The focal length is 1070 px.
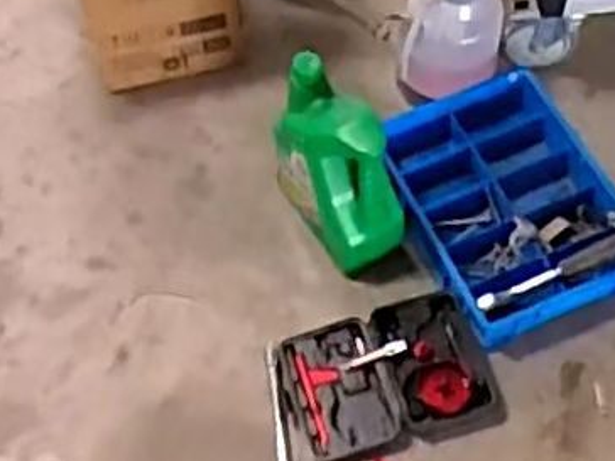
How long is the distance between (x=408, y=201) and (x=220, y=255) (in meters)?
0.29

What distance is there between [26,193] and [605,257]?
2.880 feet

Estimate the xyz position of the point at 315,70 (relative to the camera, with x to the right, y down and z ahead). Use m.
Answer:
(0.010, -0.212, 1.426)

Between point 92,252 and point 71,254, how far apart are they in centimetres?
3.1

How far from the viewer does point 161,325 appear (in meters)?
1.55

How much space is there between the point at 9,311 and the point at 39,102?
0.39 metres

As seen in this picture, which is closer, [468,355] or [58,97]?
[468,355]

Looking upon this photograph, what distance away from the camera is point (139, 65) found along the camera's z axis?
1.71m

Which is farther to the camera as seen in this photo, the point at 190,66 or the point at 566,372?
the point at 190,66

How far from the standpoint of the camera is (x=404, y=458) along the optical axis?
1455mm

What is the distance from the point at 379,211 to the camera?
1.50m

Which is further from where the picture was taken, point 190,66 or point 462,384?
point 190,66

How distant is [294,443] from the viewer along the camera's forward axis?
146.7 centimetres

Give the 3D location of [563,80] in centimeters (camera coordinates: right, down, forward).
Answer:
(42.6, -25.0, 181.4)

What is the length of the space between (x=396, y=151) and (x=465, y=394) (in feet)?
1.30

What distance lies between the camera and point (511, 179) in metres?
1.64

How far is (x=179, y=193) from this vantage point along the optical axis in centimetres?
165.1

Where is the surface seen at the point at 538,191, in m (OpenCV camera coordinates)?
(0.347, -0.058, 1.634)

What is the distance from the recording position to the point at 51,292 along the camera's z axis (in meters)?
1.56

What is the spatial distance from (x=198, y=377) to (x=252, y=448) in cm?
13.1

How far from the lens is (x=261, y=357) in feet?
5.00
